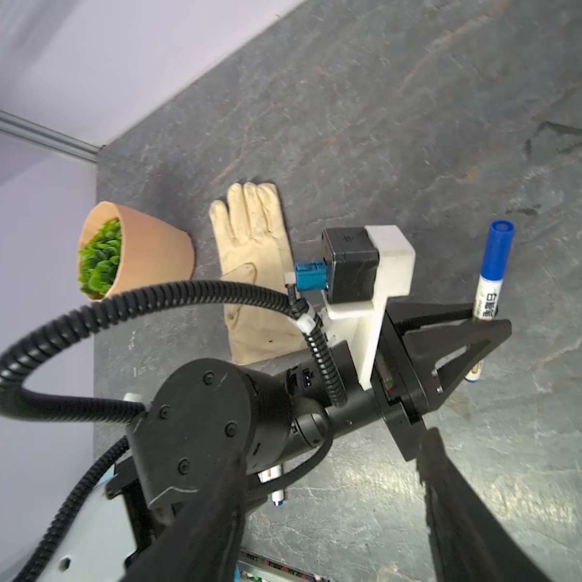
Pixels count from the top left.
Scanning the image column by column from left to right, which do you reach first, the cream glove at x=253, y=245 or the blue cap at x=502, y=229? the cream glove
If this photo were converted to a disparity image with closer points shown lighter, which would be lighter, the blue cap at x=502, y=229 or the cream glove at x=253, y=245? the blue cap
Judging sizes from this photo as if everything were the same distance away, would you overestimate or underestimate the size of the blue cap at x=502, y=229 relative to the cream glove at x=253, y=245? overestimate
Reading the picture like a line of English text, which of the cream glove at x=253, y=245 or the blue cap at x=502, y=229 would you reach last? the blue cap
